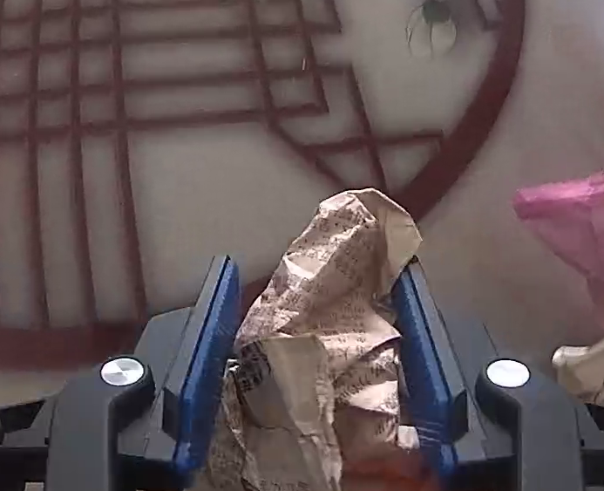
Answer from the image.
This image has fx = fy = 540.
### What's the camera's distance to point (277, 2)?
about 178mm

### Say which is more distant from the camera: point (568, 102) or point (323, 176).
point (568, 102)

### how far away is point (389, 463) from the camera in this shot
about 97mm

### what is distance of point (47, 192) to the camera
about 144mm

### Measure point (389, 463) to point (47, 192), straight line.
about 116mm

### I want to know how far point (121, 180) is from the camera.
about 151mm

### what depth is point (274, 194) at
about 160mm

